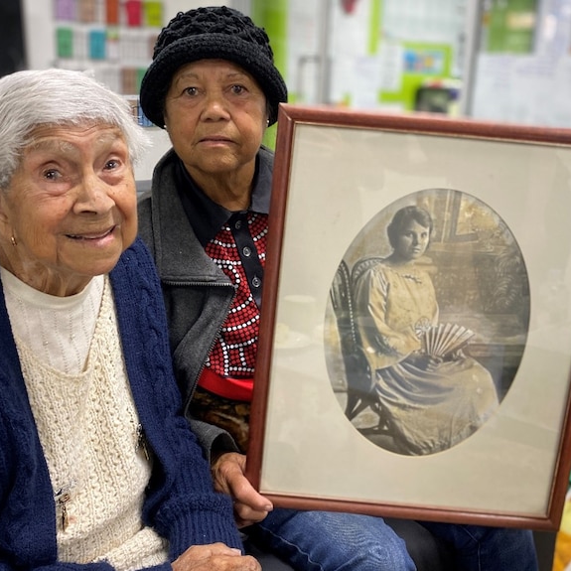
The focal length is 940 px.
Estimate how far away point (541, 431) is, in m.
1.363
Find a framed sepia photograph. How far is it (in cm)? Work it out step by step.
Position in the image: (429, 313)
Opposite edges: (381, 515), (477, 122)
Apparent size = √((477 - 381)² + (515 - 122)²) = 405 px
Real size ≈ 57.0 cm
Depth = focal length · real size / apparent size = 940 · 57.0 / 405 = 132.3 cm
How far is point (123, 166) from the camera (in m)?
1.246
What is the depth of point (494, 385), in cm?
136.1
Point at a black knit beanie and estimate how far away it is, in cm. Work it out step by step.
Position in the image: (211, 46)
Opposite edges: (151, 64), (272, 50)
Apparent size = √((272 - 151)² + (64 - 50)²) = 122 px
Real size ≈ 18.1 cm
Depth = focal length · real size / apparent size = 940 · 18.1 / 122 = 139.5 cm
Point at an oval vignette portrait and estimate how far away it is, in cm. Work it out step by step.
Position in the image: (427, 322)
Opposite edges: (399, 453), (455, 191)
Apparent size = √((455 - 399)² + (453 - 191)²) = 268 px
Real size ≈ 38.1 cm
Depth = focal length · real size / apparent size = 940 · 38.1 / 268 = 133.6 cm
